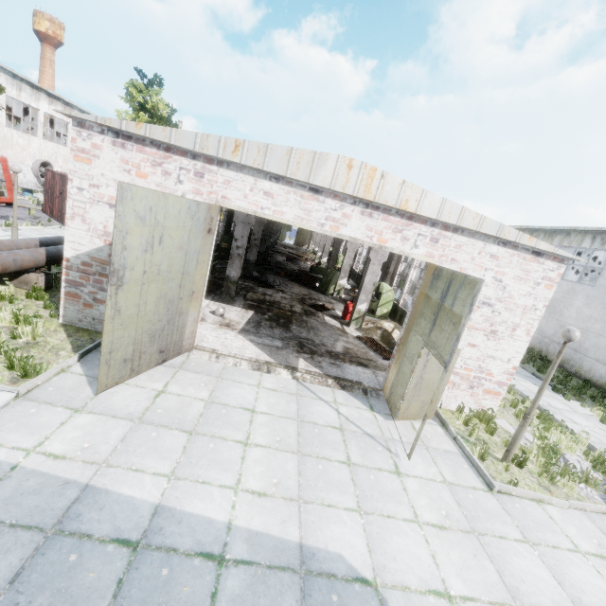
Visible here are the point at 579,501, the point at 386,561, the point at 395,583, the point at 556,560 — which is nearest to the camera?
the point at 395,583

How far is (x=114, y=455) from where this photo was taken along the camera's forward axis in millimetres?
4652

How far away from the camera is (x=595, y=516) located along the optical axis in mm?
6184

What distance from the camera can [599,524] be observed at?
6008 mm

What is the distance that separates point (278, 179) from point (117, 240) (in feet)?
12.7

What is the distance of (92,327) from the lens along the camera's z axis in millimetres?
8070

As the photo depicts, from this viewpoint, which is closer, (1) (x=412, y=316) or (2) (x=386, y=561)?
(2) (x=386, y=561)

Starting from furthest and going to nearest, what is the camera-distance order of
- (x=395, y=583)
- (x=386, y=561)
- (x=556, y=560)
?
(x=556, y=560), (x=386, y=561), (x=395, y=583)

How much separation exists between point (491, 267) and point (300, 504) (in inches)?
284

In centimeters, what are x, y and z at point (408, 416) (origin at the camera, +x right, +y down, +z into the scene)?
(263, 281, 754)

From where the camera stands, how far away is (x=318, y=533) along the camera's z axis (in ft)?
14.2

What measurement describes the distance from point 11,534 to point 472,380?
9813 millimetres

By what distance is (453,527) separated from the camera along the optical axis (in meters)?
5.01

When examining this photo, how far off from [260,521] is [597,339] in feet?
65.5

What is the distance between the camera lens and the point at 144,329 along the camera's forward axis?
20.5 ft

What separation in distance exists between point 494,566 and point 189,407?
571cm

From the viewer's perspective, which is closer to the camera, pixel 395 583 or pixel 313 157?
pixel 395 583

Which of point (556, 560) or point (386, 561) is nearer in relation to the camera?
point (386, 561)

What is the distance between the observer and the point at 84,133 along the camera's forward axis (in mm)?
6883

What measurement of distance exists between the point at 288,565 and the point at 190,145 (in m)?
7.81

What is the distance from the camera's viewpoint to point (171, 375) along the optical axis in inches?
278

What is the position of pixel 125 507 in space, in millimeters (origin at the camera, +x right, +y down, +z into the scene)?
(-2325, 2685, 3969)

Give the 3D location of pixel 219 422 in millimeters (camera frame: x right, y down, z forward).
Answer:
(-1645, 2352, 5949)
